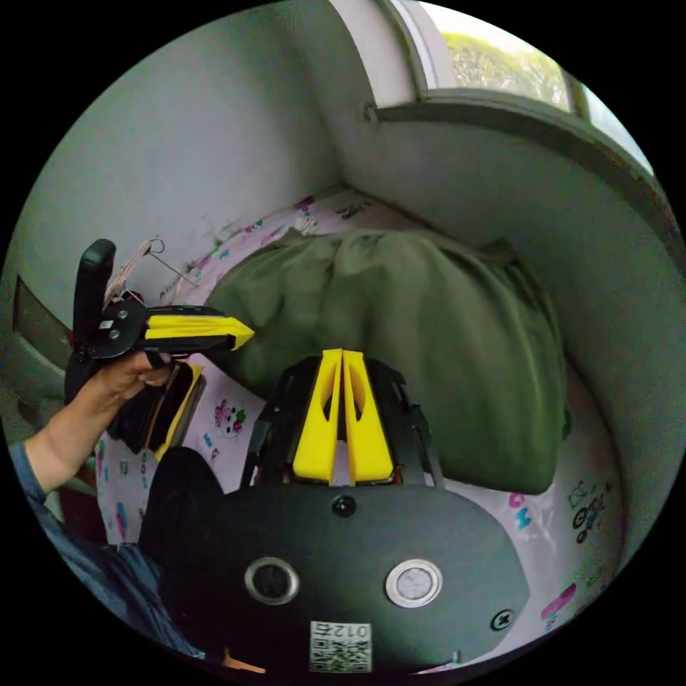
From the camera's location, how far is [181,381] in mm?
326

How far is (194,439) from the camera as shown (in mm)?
319

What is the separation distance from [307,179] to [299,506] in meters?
1.023

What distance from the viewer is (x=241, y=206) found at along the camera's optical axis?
0.655m

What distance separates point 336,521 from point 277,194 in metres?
1.011

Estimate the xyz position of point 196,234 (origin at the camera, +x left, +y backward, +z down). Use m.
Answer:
(0.656, -0.649, -0.514)

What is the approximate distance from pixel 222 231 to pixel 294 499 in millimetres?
1027

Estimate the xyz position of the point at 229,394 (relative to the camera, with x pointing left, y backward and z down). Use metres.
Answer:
(0.222, -0.344, 0.084)

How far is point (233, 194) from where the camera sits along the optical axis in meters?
0.597

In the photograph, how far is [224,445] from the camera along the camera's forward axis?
30.1cm

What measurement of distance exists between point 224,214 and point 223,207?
30mm

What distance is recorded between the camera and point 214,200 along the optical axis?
22.70 inches

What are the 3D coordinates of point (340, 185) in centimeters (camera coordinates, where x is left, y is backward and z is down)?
(1.9, -73.9, -76.6)

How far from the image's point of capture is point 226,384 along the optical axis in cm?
35.7

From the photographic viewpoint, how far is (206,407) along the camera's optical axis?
13.56 inches

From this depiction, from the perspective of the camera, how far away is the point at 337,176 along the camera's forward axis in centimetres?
70.6
